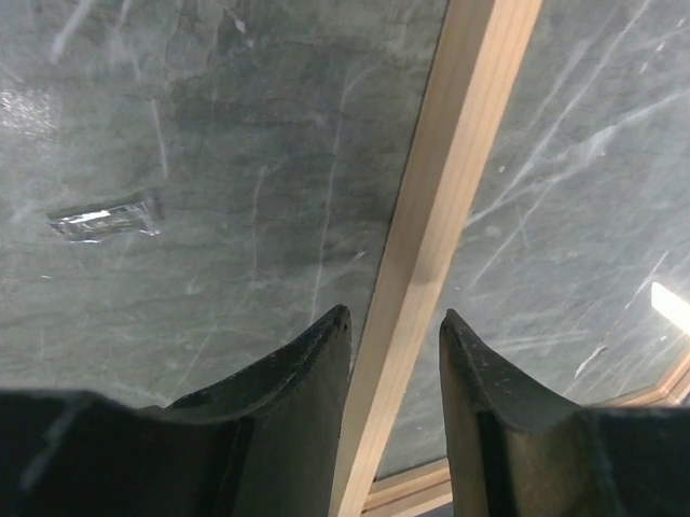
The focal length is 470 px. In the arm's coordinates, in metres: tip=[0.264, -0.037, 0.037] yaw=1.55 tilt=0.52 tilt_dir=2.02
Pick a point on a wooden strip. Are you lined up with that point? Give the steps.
Wooden strip: pixel (486, 29)
Where the gripper would land: (358, 261)
Offset right in the picture ~ 0.032 m
Offset up in the picture ~ 0.080 m
Picture right, in the arm's axes = (cos(yaw), sin(yaw)) = (cos(1.55), sin(1.55)) = (0.021, 1.000)
Picture up, in the arm's axes = (-sin(yaw), cos(yaw)) = (-1.000, 0.021)
Move = offset right * picture right + offset up * picture up = 0.032 * (0.021, 1.000) + 0.080 * (-1.000, 0.021) = (-0.079, 0.034) m
Target = tip + move = (0.264, -0.037) + (-0.079, 0.034) = (0.185, -0.003) m
Distance to move = sqrt((-0.079)**2 + 0.034**2) = 0.086 m
Lined up (within 0.02 m)? 0.086 >= 0.02, so no
